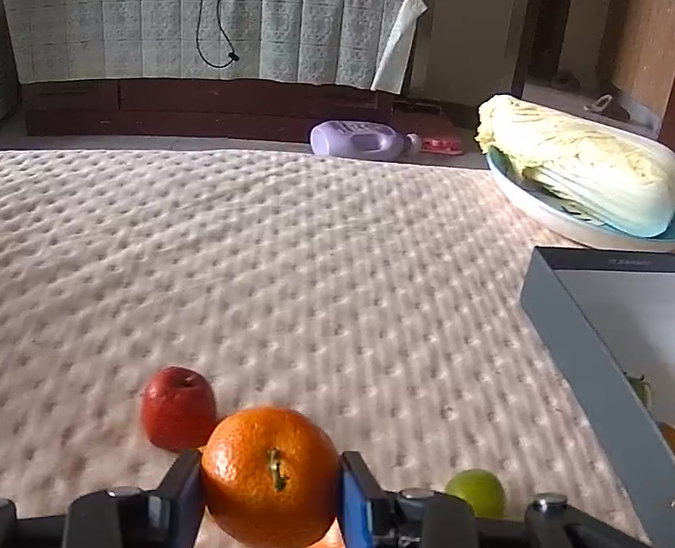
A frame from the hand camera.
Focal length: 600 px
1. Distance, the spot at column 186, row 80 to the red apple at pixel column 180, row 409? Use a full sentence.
As the crow flies, the spot at column 186, row 80 to the red apple at pixel column 180, row 409 is 1618 millimeters.
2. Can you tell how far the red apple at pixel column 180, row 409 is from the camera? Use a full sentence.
The range from the camera to the red apple at pixel column 180, row 409 is 236 millimeters.
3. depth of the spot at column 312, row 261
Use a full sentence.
The z-distance from the camera to the spot at column 312, row 261 is 390 millimeters.
